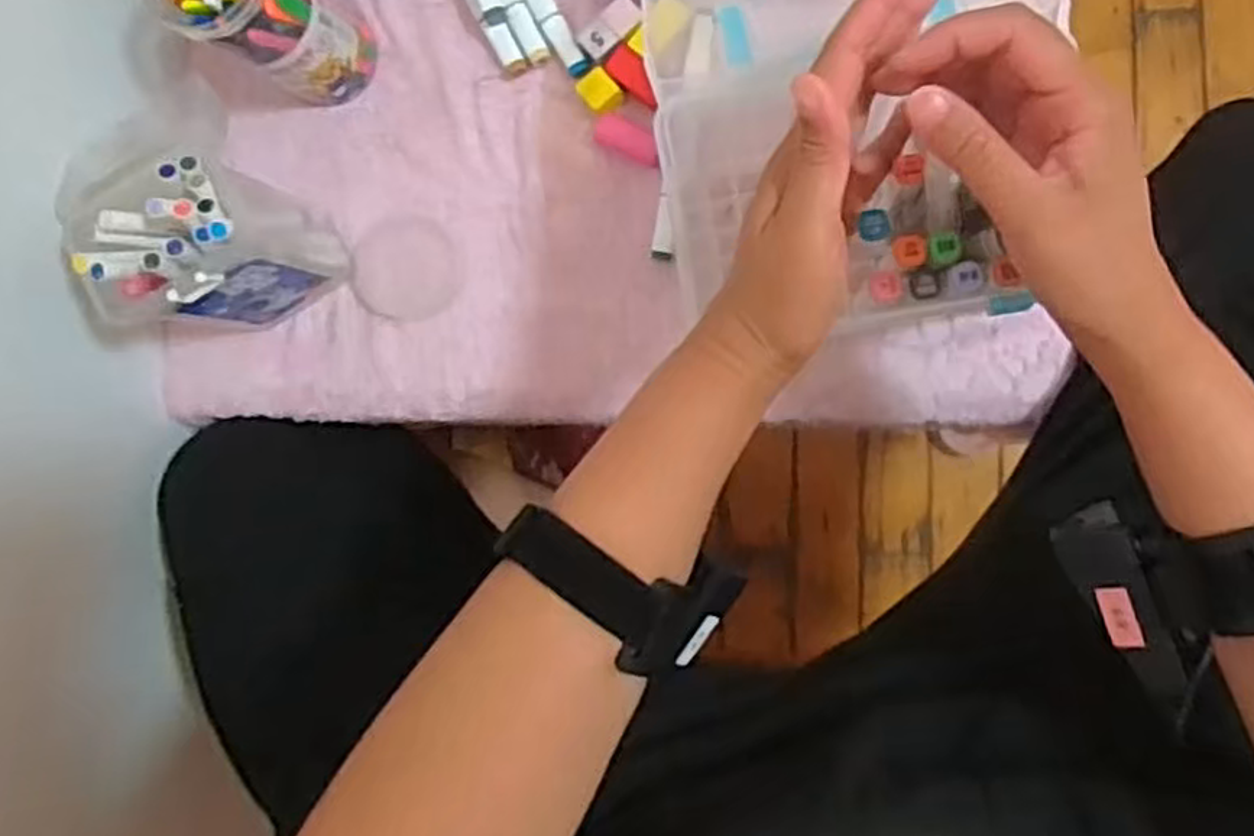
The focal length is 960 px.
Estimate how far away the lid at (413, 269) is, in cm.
58.2
